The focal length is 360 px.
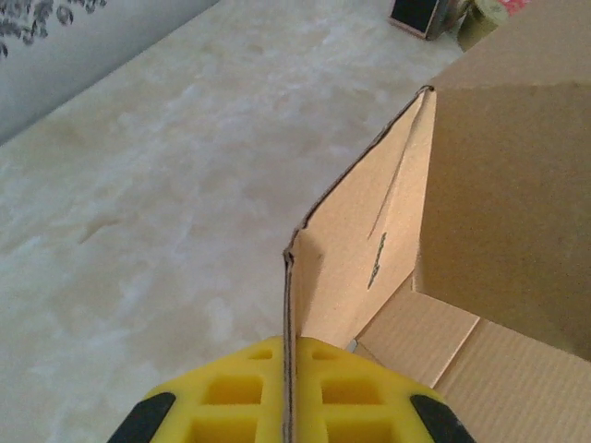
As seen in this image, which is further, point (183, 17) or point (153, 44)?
point (183, 17)

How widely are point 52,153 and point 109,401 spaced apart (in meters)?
0.189

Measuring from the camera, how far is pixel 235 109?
0.307 meters

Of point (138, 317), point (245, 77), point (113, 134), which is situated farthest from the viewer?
point (245, 77)

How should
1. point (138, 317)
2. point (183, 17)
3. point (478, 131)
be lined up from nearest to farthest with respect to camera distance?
1. point (478, 131)
2. point (138, 317)
3. point (183, 17)

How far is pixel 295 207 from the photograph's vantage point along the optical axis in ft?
0.849

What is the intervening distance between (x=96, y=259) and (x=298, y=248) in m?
0.203

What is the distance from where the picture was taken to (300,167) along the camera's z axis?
0.913ft

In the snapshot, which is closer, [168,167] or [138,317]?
[138,317]

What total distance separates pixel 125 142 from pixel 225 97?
3.64 inches

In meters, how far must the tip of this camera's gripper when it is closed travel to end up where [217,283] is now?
0.140

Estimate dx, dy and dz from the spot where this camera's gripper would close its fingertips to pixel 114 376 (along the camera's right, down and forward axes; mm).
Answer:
(-96, 48, 102)

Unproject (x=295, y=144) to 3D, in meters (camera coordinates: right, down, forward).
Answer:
(0.005, -0.064, 0.290)

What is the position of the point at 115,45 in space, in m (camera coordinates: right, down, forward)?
(-0.165, -0.170, 0.342)

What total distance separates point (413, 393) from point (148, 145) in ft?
0.887

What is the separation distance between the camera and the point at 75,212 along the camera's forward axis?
0.810ft

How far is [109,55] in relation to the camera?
340 mm

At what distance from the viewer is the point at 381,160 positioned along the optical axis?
8.6 centimetres

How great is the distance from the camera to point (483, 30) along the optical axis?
0.341 meters

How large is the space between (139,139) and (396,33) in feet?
0.927

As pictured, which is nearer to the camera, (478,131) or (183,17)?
(478,131)

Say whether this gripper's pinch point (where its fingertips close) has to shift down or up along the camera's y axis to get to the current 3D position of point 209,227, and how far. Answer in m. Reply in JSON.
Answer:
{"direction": "up", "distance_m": 0.032}

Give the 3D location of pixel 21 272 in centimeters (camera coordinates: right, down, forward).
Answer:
(-16.6, 3.0, 22.3)

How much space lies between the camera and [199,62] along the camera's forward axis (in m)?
0.338

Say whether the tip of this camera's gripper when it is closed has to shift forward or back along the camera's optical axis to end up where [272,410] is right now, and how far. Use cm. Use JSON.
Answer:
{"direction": "back", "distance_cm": 3.5}

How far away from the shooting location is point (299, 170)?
0.907 feet

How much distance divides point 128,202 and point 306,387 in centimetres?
22.5
